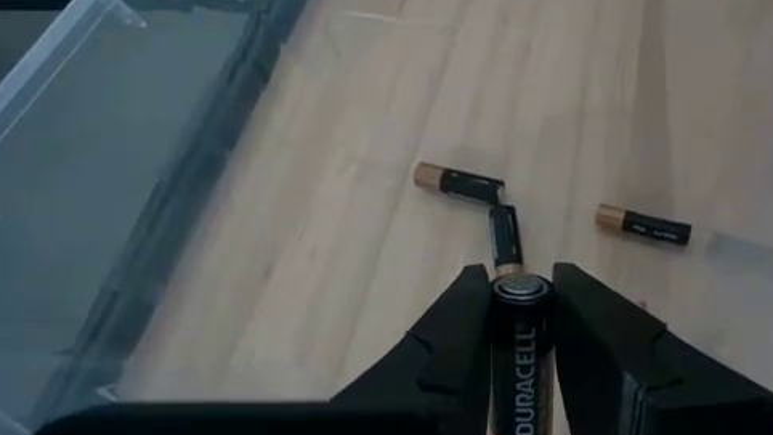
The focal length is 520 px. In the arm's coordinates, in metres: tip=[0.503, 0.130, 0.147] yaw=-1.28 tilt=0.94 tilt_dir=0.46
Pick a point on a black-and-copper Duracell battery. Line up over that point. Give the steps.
Black-and-copper Duracell battery: pixel (518, 373)
Where the gripper would land: (511, 291)
Offset right in the image ~ 0.001 m
Offset up in the image ~ -0.019 m
Image right, in the arm's axes = (cos(yaw), sin(yaw)) = (cos(-1.28), sin(-1.28)) = (0.287, -0.958)
Image up, in the arm's axes = (-sin(yaw), cos(yaw)) = (0.958, 0.287)
Move = offset right * image right + offset up * image up = 0.001 * (0.287, -0.958) + (-0.019) * (0.958, 0.287) = (-0.018, -0.006) m
New position = tip + move = (0.503, 0.130) + (-0.018, -0.006) = (0.485, 0.124) m
Length of the move = sqrt((-0.018)**2 + (-0.006)**2) = 0.019 m
Lined up already (within 0.02 m)? 0.019 < 0.02, so yes
